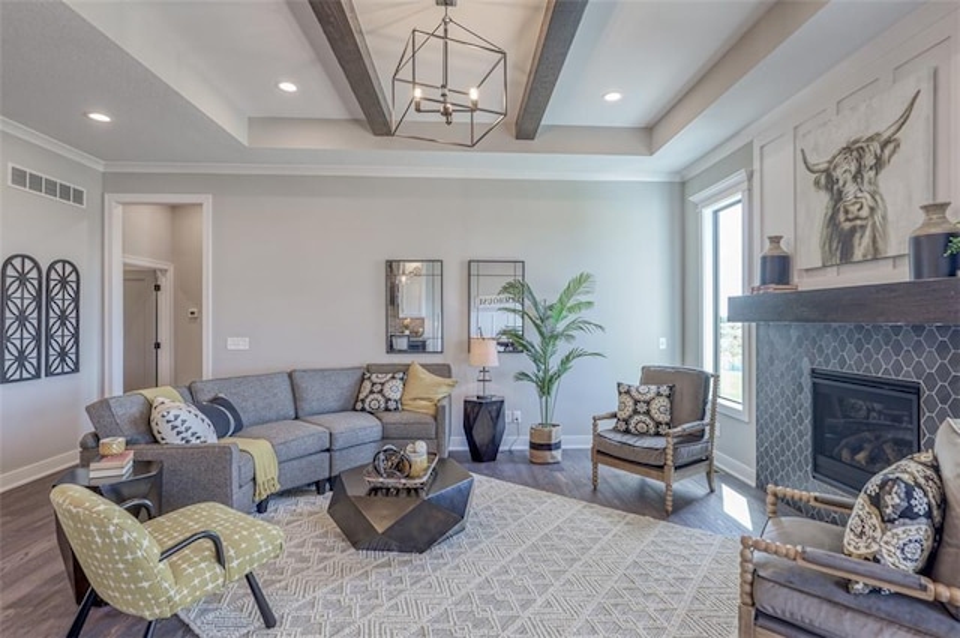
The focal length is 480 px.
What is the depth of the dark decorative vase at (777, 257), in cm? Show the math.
Opposite edges: (776, 235), (775, 286)
Actual size ~ 37.5 cm
Size in the image = sqrt((776 - 775)**2 + (286 - 235)**2) = 51 px
Distance = focal length * actual size / size in the image = 480 * 37.5 / 51 = 352.9 cm
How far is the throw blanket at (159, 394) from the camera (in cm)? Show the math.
Opposite edges: (134, 392), (177, 389)
Actual size ~ 31.0 cm
Size in the image = sqrt((177 - 134)**2 + (392 - 389)**2) = 43 px
Distance = focal length * actual size / size in the image = 480 * 31.0 / 43 = 346.0 cm
